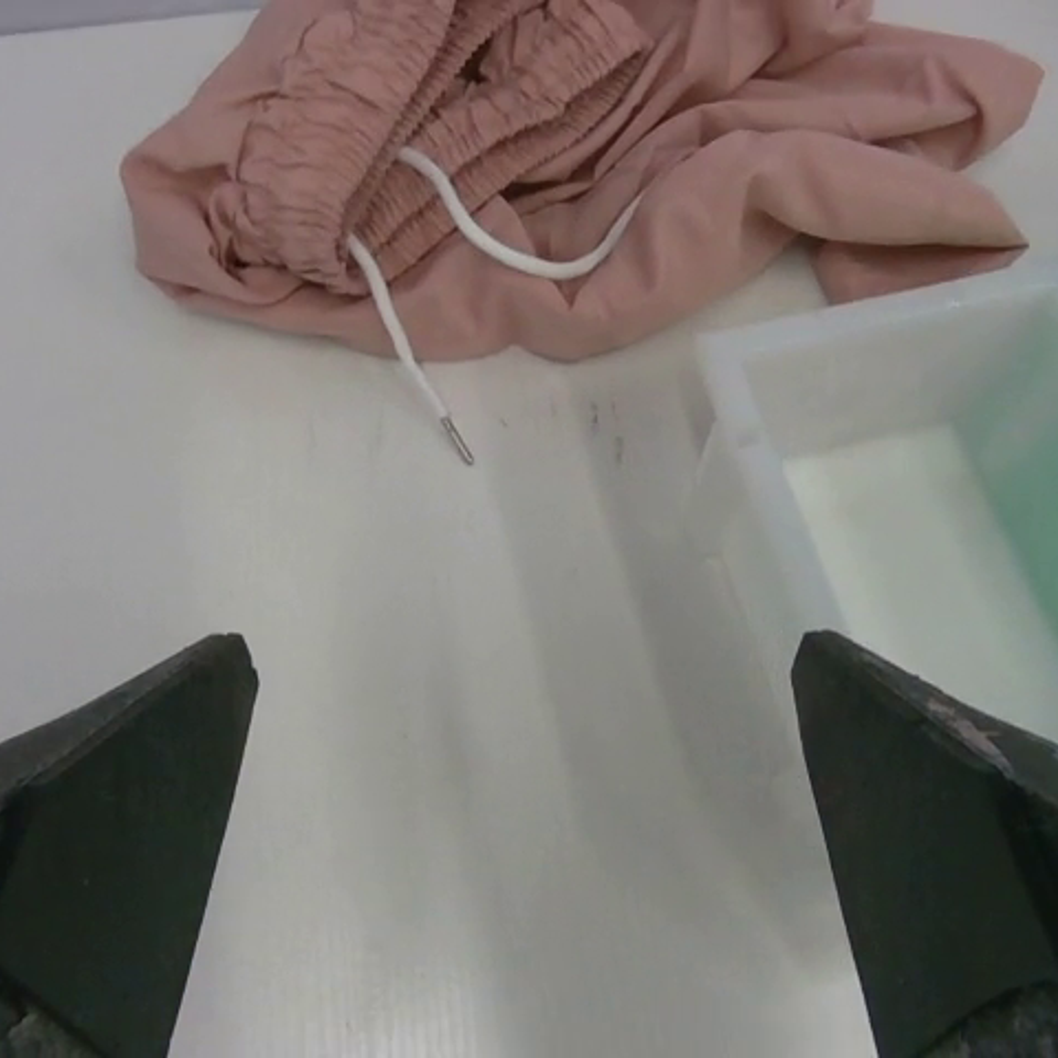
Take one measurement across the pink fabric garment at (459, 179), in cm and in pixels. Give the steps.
Real size ≈ 28.8 cm
Opposite edges: (124, 179), (968, 179)
Size in pixels = 968 − 124 = 844 px
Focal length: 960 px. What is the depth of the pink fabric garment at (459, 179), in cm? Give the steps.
Distance from the camera = focal length × real size / size in pixels = 960 × 28.8 / 844 = 32.8 cm
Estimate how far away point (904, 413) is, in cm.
32.9
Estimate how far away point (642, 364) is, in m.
0.359
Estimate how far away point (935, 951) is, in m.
0.098
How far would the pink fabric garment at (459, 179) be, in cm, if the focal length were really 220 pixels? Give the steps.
Distance from the camera = focal length × real size / size in pixels = 220 × 28.8 / 844 = 7.5 cm
